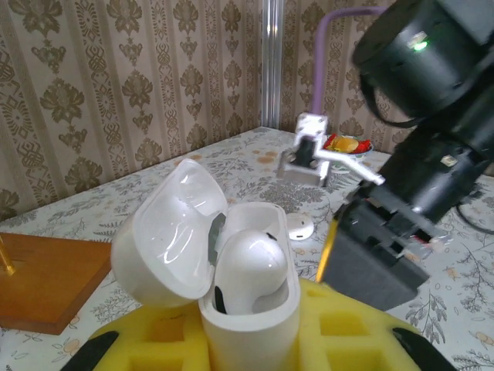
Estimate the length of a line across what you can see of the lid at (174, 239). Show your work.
Real size ~ 2.1 cm
Edge pixels: (139, 206), (212, 274)
Size in the image = sqrt((212 - 139)**2 + (274 - 206)**2) = 100 px
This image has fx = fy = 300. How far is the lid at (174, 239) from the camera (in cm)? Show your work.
Distance from the camera = focal length * real size / size in the image = 300 * 2.1 / 100 = 6.3 cm
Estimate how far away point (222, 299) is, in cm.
6.0
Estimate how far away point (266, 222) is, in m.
0.096
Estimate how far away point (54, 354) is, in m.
0.270
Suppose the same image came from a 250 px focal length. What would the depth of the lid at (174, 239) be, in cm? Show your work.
Distance from the camera = focal length * real size / size in the image = 250 * 2.1 / 100 = 5.2 cm
